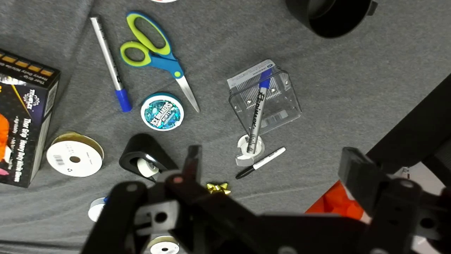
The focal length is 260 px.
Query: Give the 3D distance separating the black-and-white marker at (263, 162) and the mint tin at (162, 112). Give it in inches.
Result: 10
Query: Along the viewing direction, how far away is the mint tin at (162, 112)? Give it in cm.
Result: 48
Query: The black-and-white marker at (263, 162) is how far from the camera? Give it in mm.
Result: 608
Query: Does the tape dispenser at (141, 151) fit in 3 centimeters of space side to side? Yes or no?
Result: no
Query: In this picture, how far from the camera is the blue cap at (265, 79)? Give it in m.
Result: 0.44
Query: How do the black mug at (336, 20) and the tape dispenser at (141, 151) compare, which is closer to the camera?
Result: black mug
